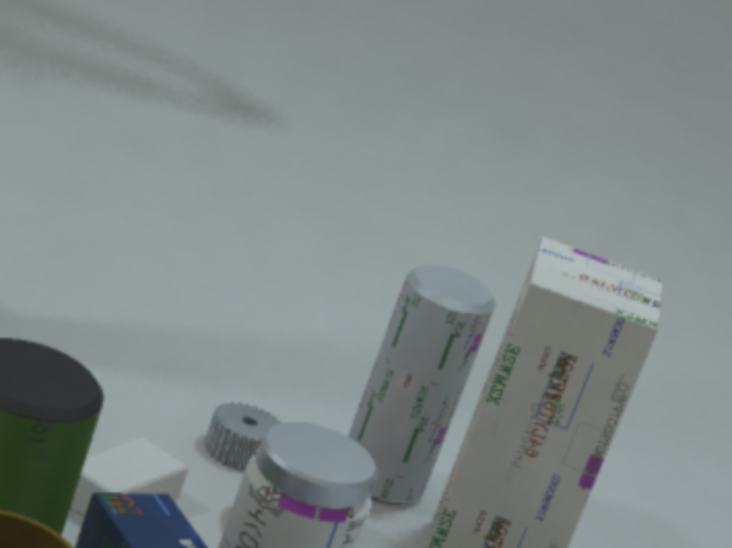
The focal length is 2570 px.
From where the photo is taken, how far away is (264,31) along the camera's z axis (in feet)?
7.040

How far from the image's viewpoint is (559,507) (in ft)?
4.515

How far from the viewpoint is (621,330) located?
52.53 inches

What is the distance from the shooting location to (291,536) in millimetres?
1258

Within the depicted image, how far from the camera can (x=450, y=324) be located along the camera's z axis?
141.9 centimetres

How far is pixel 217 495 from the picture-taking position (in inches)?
55.77

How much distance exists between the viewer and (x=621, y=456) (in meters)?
1.628

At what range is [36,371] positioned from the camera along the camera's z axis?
1.239 meters
